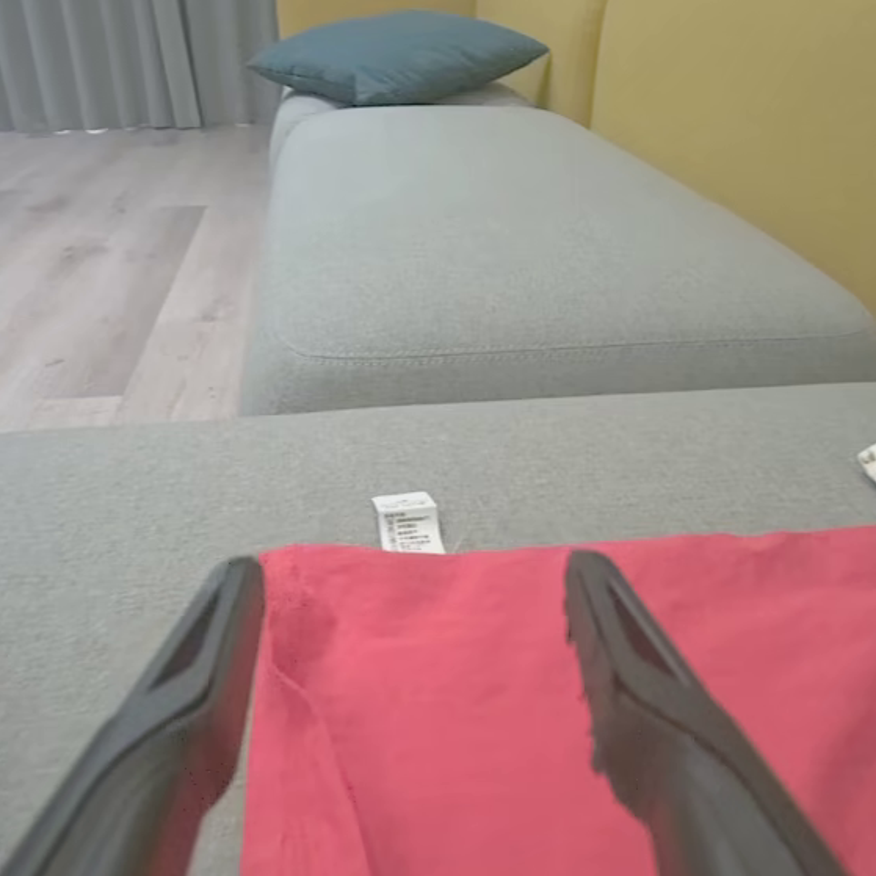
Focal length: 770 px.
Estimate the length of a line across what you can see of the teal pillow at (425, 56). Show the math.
True size ≈ 65.8 cm
Edge pixels: (249, 66), (547, 50)
Size in pixels = √((547 - 249)² + (66 - 50)²) = 298 px
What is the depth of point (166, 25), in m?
3.156
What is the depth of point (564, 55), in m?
1.568
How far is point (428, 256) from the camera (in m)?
0.691
